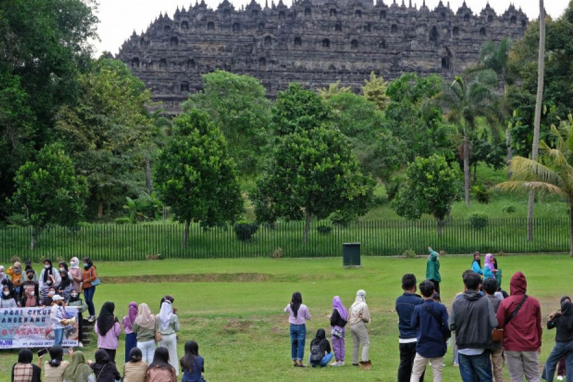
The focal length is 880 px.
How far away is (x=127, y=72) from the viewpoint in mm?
72687

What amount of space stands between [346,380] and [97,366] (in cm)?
388

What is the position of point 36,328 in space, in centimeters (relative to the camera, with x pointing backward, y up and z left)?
(-1769, -275, 500)

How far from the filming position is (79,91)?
45648 mm

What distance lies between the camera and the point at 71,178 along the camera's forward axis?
121 ft

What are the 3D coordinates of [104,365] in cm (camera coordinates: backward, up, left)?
(-1271, -250, 262)

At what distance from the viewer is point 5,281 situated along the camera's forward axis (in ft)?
62.1

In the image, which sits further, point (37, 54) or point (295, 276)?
point (37, 54)

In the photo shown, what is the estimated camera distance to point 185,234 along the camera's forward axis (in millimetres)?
36240

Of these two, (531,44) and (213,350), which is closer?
(213,350)

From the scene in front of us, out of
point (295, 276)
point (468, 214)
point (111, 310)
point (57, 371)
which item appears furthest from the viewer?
point (468, 214)

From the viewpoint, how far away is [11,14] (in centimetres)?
3890

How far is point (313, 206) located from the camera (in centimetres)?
3781

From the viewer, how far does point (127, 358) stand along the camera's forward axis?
15.0 m

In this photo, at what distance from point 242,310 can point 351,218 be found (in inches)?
689

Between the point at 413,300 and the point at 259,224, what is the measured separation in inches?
963

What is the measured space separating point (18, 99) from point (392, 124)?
890 inches

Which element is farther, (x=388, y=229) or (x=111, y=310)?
(x=388, y=229)

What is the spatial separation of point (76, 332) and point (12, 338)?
1.31 m

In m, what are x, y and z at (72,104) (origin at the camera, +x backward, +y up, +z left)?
(-45.63, 4.48, 11.09)

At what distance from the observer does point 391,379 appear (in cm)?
1396

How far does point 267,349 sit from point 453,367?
4.07 m

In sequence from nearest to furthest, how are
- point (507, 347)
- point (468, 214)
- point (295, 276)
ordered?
1. point (507, 347)
2. point (295, 276)
3. point (468, 214)
